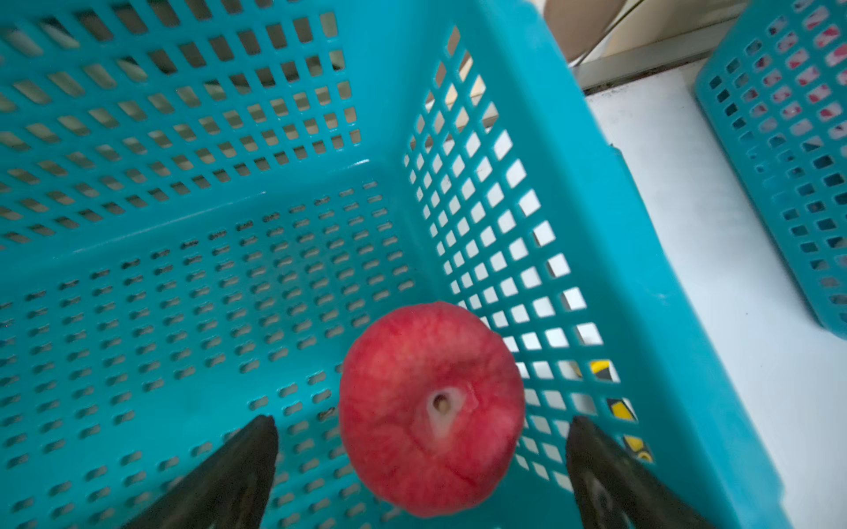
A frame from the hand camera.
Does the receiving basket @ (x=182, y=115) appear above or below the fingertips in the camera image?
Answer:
above
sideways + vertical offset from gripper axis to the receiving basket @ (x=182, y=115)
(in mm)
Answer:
left: 101 millimetres, then up: 84 millimetres
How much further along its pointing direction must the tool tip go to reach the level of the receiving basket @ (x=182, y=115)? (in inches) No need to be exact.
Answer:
3 inches
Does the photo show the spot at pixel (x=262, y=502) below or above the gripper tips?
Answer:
below
